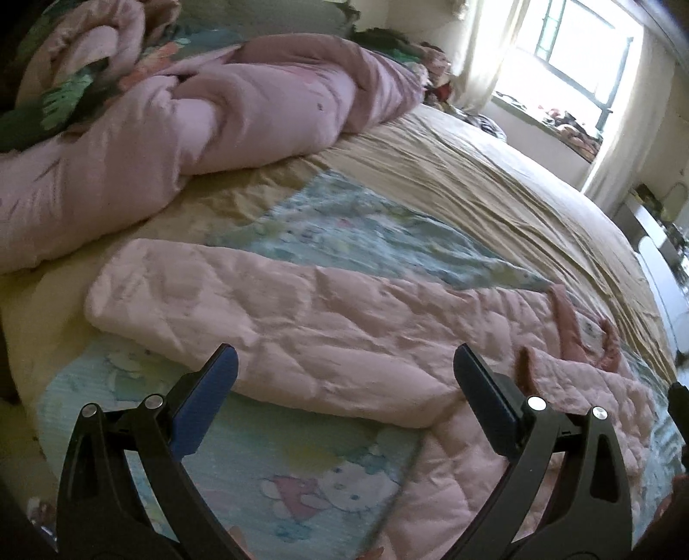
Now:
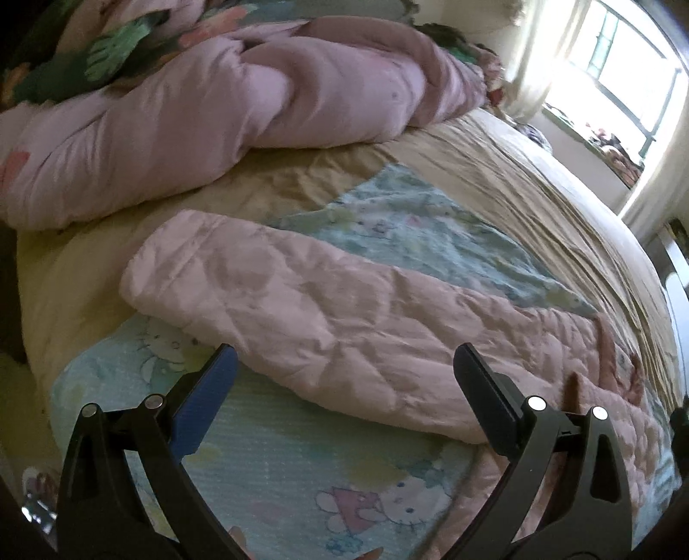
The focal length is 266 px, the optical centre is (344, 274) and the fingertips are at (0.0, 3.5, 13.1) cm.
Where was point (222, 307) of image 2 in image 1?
[162, 318]
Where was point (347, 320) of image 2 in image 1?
[270, 319]
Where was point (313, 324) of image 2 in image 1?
[238, 325]
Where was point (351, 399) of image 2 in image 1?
[274, 389]
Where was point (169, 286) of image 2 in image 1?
[122, 305]
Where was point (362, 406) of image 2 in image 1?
[285, 394]
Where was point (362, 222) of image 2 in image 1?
[291, 230]
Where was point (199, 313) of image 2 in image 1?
[145, 325]
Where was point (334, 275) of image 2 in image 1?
[257, 280]
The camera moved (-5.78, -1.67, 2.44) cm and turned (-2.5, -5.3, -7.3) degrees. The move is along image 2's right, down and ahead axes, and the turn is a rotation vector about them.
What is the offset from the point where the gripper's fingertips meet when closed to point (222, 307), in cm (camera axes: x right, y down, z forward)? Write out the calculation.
Match in image 1: (162, 318)
Lens distortion: too large to triangulate
Depth ~ 20.9 cm
Right of the camera ~ -10.4 cm
Down from the camera ~ 2.8 cm
From the fingertips = (right, down, depth) - fingertips = (-10.4, 2.8, 20.9) - (0.0, 3.5, 13.1) = (-10.4, -0.7, 7.8) cm
Between the fingers? no
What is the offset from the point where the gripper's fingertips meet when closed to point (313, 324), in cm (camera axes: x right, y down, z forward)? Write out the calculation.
Match in image 1: (238, 325)
Lens distortion: too large to triangulate
Depth ~ 22.7 cm
Right of the camera = (x - centre x) * depth / focal length = (313 - 344) * 22.7 / 266 = -2.6 cm
Down from the camera = (y - centre y) * depth / focal length = (324 - 274) * 22.7 / 266 = 4.3 cm
From the fingertips = (right, down, depth) - fingertips = (-2.6, 4.3, 22.7) - (0.0, 3.5, 13.1) = (-2.6, 0.8, 9.6) cm
Between the fingers? no
